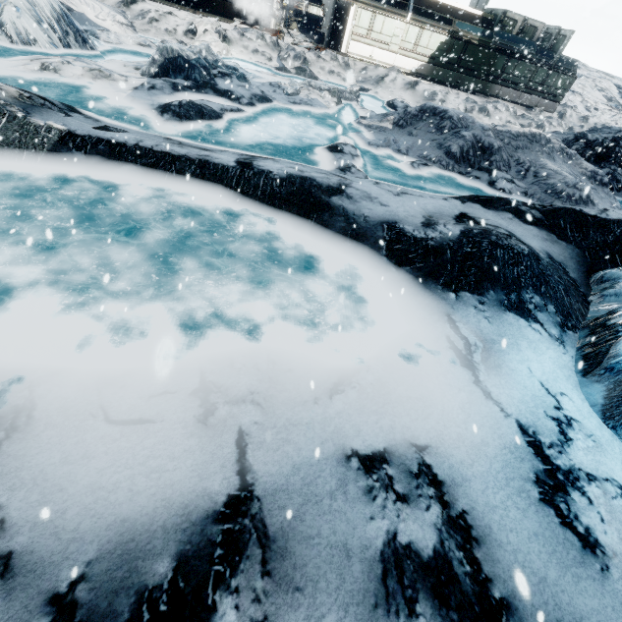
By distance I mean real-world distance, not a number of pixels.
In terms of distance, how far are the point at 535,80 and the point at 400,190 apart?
87.0 ft

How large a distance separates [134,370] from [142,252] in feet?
8.13

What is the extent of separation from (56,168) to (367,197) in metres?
6.60

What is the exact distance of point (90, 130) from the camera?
7.03m

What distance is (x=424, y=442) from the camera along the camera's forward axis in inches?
148

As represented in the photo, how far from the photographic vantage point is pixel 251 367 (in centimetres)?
402

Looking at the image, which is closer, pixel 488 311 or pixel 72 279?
pixel 72 279

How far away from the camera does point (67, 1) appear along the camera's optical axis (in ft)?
49.5

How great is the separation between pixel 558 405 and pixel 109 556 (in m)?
5.54

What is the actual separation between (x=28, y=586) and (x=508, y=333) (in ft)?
21.3

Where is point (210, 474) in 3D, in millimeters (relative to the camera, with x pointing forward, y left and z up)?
(2996, 956, -1554)

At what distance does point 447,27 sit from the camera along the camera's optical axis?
22.9m

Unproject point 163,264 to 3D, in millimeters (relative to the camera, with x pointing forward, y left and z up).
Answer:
(5230, 2461, 770)

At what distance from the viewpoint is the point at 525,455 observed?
3853mm

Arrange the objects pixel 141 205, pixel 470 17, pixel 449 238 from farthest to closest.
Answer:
pixel 470 17, pixel 449 238, pixel 141 205

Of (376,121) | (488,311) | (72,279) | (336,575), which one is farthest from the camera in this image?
(376,121)

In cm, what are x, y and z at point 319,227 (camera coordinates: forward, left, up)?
(668, -19, 178)

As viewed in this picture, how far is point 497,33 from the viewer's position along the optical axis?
22791mm

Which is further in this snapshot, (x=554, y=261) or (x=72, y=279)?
(x=554, y=261)

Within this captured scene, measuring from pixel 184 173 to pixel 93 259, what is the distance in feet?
9.95

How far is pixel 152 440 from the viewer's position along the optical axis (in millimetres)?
3135

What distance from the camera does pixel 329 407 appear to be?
3.82 meters

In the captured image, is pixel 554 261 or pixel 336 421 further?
pixel 554 261
